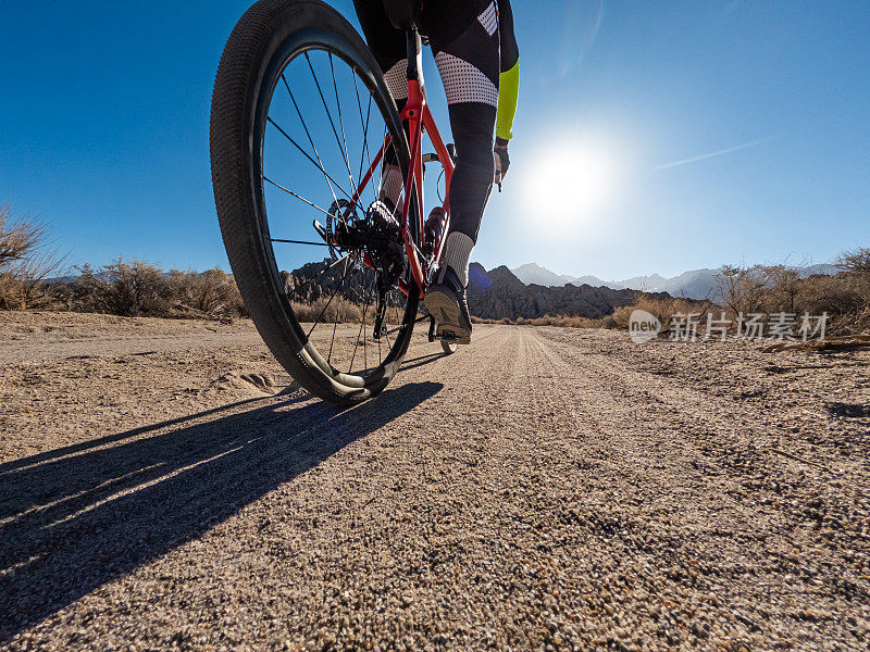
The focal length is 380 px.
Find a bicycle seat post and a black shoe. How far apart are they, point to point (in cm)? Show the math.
Bicycle seat post: pixel (413, 54), depth ≈ 79.7 cm
Black shoe: pixel (449, 306), depth ≈ 78.1 cm
Gap in the image plane ≈ 54.2 cm
Depth gap = 79.7 - 78.1 = 1.6 cm
Distance = sqrt(gap in the image plane^2 + depth gap^2) = sqrt(54.2^2 + 1.6^2) = 54.2 cm
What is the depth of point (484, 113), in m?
0.81
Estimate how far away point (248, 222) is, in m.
0.53
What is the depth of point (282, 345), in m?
0.55
